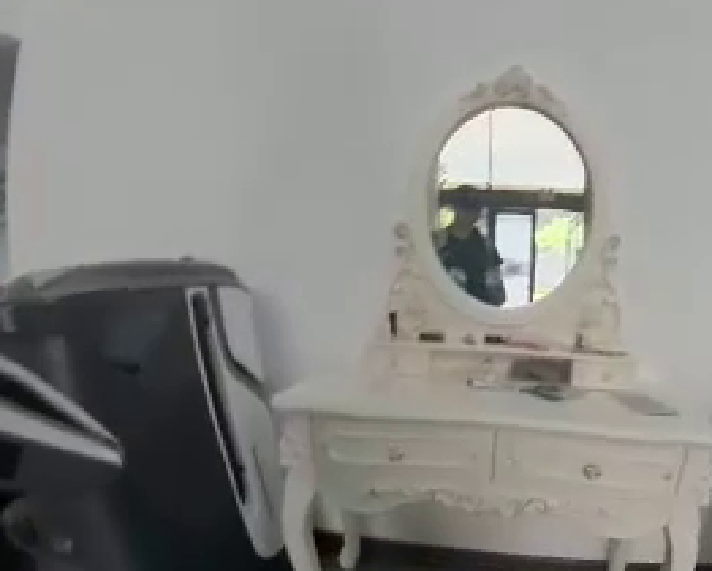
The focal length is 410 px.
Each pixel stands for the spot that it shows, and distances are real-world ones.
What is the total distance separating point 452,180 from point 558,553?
4.144ft

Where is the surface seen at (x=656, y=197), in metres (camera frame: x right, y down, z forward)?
(0.797, -0.288, 0.963)

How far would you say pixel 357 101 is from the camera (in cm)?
122.5

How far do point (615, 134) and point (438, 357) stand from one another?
793mm

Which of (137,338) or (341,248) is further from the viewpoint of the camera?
(341,248)

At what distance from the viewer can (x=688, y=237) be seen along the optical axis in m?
0.929

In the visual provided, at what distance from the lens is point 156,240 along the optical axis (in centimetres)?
145.2

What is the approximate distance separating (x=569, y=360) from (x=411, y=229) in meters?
0.567

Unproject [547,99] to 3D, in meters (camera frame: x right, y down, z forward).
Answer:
(0.496, -0.536, 1.053)

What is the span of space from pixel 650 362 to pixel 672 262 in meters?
0.295

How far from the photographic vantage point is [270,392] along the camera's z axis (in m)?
1.334

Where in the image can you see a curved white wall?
(243, 31)

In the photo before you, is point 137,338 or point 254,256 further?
point 254,256

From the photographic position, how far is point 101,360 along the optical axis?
2.258ft

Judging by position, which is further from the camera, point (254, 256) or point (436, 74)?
point (254, 256)

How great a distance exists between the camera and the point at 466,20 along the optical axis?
3.697 ft

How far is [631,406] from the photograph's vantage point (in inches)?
30.30

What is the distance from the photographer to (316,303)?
1.278 meters
